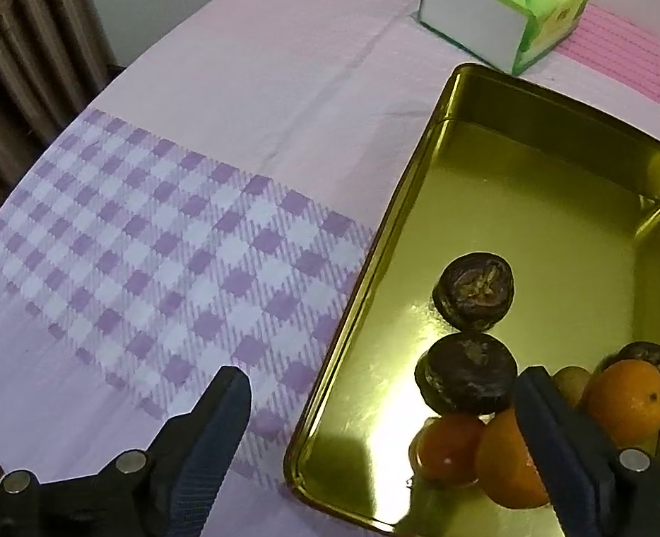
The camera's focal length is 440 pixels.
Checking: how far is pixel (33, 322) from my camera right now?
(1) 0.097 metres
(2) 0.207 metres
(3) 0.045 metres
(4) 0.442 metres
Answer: (2) 0.207 metres
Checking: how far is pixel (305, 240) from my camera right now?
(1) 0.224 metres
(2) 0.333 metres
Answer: (1) 0.224 metres
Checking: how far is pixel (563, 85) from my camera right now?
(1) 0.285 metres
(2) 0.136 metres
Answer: (1) 0.285 metres
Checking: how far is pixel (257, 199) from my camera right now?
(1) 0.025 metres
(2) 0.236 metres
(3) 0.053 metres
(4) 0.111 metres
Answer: (2) 0.236 metres
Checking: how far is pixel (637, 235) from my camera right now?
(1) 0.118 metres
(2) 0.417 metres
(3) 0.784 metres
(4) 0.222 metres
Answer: (4) 0.222 metres
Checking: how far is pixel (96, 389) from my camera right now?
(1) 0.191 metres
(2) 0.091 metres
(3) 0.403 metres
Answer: (1) 0.191 metres
